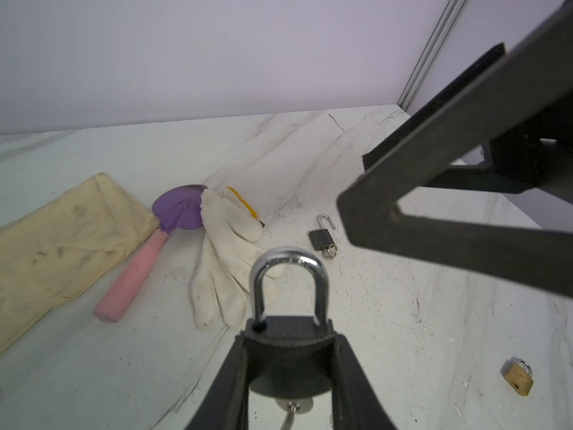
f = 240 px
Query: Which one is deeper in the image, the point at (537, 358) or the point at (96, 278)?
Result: The point at (537, 358)
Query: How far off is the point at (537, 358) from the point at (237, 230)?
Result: About 44.3 cm
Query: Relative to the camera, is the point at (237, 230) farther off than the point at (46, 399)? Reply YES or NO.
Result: YES
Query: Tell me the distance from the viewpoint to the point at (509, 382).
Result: About 30.1 cm
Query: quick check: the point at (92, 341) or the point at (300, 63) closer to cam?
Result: The point at (92, 341)
